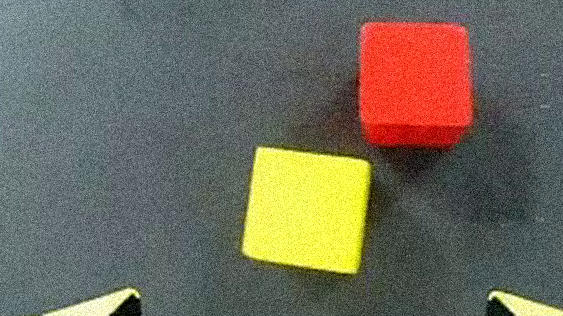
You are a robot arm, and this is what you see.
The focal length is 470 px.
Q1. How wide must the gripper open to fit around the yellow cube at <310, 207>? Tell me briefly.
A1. Close to 3.4 centimetres.

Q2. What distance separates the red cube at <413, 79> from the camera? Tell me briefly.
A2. Maybe 13.2 centimetres.

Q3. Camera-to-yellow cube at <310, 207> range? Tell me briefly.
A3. Somewhere near 12.9 centimetres.

